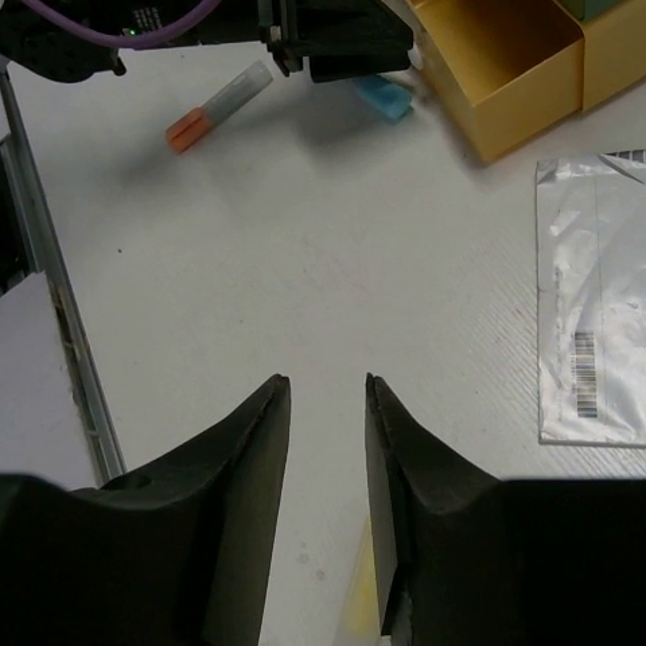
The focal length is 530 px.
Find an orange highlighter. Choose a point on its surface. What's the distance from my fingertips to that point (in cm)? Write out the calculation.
Where the fingertips would meet: at (326, 389), depth ≈ 14.9 cm
Orange highlighter: at (191, 128), depth ≈ 49.1 cm
Ahead = object depth - fingertip depth = 49.1 - 14.9 = 34.2 cm
Right of the fingertips ≈ -14.1 cm
Down from the fingertips ≈ -20.6 cm
Distance = √(ahead² + right² + down²) = √(34.2² + (-14.1)² + (-20.6)²) = 42.3 cm
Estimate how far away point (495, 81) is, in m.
0.394
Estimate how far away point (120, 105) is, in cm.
57.3
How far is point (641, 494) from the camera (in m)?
0.033
